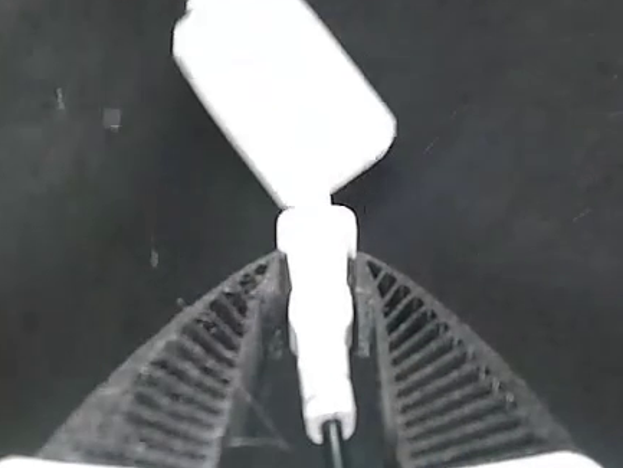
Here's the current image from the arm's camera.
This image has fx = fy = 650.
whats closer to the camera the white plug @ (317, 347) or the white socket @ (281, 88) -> white plug
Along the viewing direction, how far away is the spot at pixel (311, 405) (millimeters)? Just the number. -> 116
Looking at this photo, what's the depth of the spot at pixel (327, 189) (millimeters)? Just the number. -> 137
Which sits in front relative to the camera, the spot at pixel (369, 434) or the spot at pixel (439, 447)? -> spot at pixel (439, 447)
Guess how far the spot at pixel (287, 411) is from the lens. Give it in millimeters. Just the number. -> 160
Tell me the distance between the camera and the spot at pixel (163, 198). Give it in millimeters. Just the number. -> 162
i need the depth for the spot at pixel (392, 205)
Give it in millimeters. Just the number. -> 157
